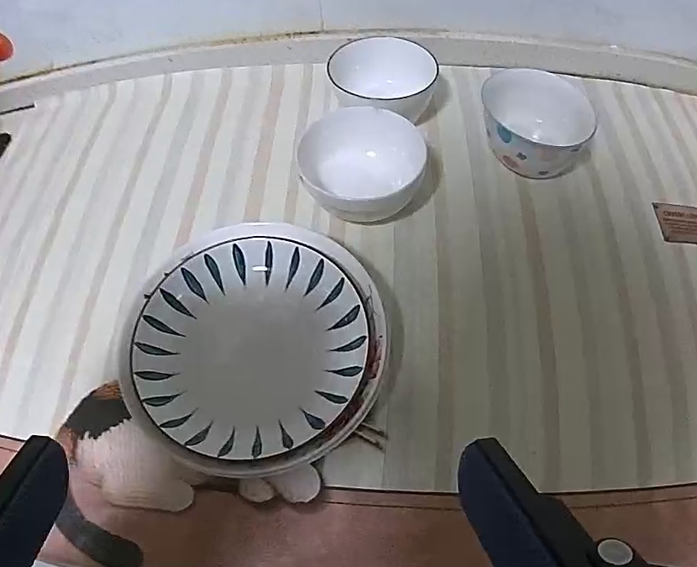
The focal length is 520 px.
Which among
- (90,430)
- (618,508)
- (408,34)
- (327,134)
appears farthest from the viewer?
(408,34)

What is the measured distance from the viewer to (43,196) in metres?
0.52

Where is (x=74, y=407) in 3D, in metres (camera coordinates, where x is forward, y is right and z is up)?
(0.389, -0.232, -0.107)

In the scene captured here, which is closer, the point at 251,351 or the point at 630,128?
the point at 251,351

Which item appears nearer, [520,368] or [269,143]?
[520,368]

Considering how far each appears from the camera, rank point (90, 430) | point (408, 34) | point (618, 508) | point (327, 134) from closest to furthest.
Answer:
1. point (618, 508)
2. point (90, 430)
3. point (327, 134)
4. point (408, 34)

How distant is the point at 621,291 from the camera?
0.42 meters

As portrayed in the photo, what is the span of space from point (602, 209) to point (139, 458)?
1.554 ft

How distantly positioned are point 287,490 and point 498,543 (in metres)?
0.29

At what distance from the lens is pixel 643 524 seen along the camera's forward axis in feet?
1.06

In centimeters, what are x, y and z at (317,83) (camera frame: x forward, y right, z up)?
(57.0, -3.1, 23.2)

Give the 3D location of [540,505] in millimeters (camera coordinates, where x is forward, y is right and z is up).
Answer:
(83, 36, -39)

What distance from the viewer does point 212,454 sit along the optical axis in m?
0.33

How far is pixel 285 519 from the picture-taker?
34.5 centimetres

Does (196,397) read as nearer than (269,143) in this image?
Yes

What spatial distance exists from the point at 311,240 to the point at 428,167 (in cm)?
16.1

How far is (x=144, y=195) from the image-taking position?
19.87 inches

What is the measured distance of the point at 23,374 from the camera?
40.6 cm

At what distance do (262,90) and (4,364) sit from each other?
41.3cm

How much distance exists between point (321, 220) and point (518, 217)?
0.18 m

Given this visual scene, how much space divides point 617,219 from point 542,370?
0.597 feet

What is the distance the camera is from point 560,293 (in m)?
0.42

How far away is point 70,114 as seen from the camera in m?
0.59
